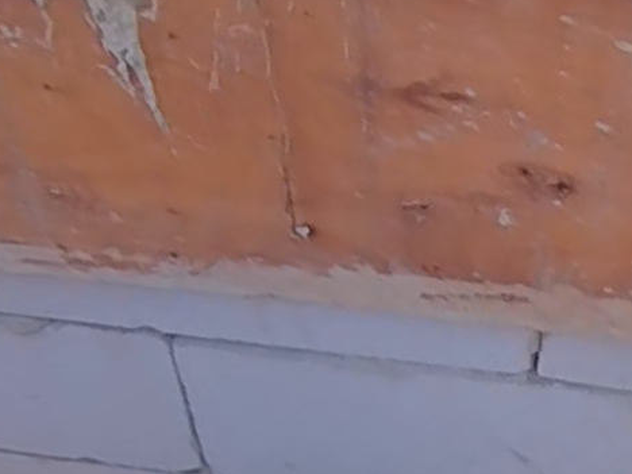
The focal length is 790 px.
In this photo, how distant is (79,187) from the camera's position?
603mm

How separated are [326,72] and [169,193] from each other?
0.544 feet

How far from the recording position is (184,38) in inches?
19.34

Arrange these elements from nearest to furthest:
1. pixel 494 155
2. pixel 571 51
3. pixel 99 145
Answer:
1. pixel 571 51
2. pixel 494 155
3. pixel 99 145

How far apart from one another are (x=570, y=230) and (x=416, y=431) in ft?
0.913

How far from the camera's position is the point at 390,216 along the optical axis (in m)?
0.542

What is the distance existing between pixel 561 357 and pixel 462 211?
160 mm

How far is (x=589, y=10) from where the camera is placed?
0.405m

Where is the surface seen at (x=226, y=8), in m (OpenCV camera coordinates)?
(-0.049, -0.133, 0.466)

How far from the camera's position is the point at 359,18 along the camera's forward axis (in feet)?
1.471

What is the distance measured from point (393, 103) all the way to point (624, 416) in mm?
332

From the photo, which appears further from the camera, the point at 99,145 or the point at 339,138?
the point at 99,145

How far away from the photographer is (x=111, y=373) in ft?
2.488

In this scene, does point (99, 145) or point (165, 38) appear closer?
point (165, 38)

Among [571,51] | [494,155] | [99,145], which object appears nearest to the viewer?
[571,51]

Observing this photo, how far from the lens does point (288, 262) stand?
59.8cm

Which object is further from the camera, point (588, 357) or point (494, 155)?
point (588, 357)

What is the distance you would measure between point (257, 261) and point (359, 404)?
7.03 inches

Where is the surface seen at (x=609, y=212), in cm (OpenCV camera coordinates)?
(19.1, -1.5, 48.9)

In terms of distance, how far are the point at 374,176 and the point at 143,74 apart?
0.519 ft

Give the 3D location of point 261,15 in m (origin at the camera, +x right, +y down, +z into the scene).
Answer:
(-0.029, -0.129, 0.464)

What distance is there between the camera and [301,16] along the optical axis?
1.507 feet

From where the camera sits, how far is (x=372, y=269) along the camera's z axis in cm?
58.1
